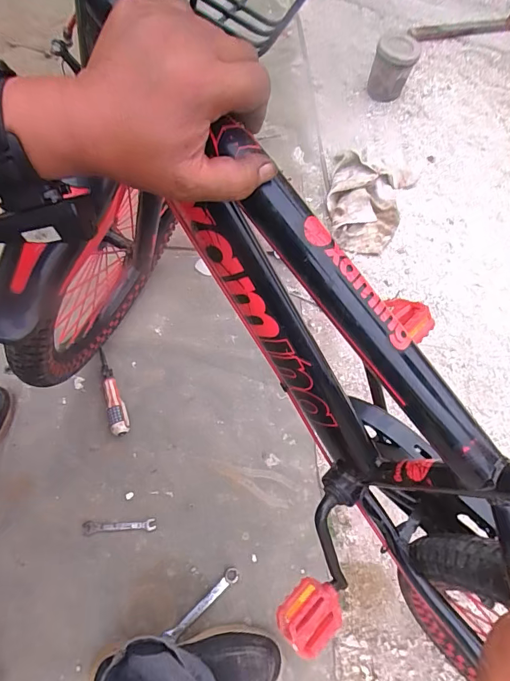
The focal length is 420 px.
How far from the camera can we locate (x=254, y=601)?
0.663 metres

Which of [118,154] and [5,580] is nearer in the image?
[118,154]

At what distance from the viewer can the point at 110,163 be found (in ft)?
0.845

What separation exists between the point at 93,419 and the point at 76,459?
0.076m

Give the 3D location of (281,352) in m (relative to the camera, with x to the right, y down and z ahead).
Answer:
(0.025, 0.011, 0.400)

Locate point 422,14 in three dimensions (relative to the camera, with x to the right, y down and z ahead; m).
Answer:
(0.494, -0.961, 1.234)

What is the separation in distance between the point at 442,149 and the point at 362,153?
24.6cm

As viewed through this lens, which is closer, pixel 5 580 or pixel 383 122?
pixel 5 580

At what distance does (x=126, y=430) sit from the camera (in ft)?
2.481

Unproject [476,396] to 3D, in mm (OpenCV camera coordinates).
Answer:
(446, 112, 841)

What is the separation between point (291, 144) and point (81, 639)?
1.090 m

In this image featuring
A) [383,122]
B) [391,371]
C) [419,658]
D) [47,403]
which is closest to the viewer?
[391,371]

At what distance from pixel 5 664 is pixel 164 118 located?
0.761 m

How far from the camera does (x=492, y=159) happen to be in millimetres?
1085

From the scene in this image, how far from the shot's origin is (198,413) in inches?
31.08

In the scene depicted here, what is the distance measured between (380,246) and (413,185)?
8.34 inches

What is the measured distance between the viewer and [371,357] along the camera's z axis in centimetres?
30.0

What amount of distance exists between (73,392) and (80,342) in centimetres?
11.8

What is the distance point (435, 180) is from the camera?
1.056 metres

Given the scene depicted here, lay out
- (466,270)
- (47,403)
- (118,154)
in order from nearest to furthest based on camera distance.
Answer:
1. (118,154)
2. (47,403)
3. (466,270)

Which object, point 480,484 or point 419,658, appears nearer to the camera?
point 480,484

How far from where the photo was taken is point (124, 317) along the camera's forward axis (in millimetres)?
866

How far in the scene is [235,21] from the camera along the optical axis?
1.419 ft
